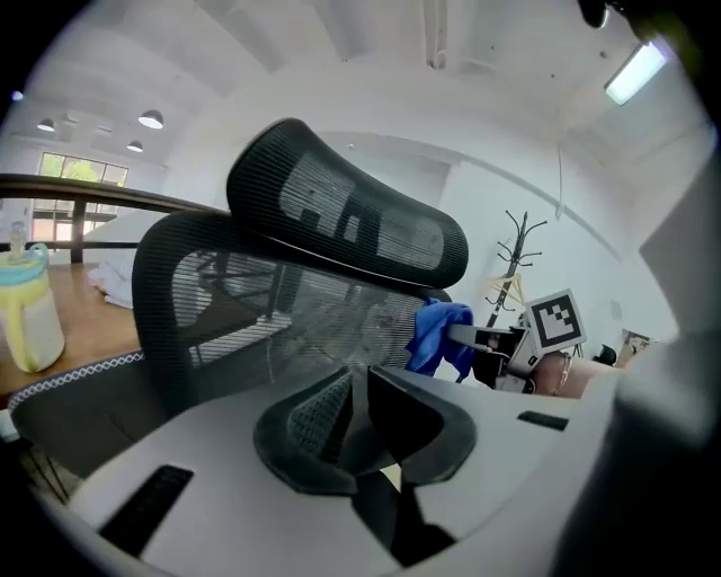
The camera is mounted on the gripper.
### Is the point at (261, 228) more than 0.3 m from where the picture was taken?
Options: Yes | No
No

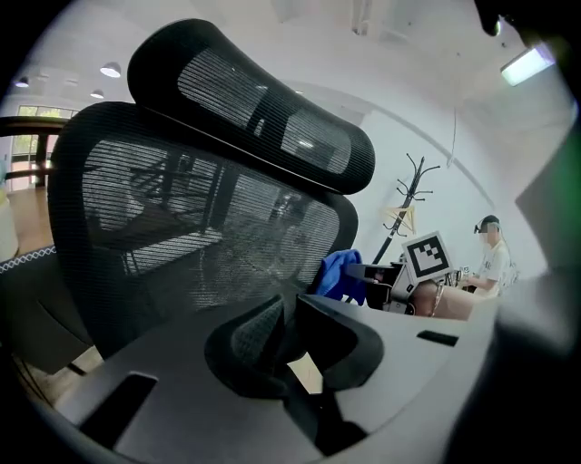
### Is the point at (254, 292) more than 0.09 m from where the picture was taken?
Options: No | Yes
Yes

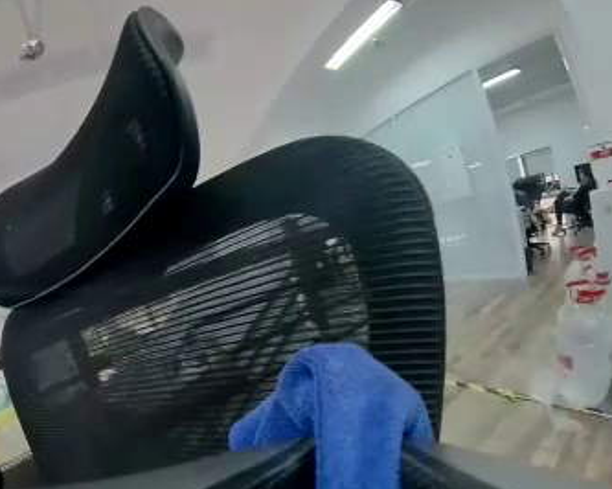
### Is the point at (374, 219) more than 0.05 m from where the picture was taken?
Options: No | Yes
Yes

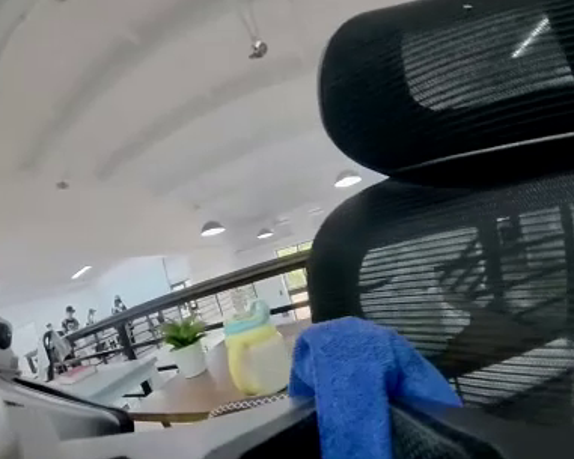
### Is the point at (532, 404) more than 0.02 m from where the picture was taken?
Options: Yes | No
Yes

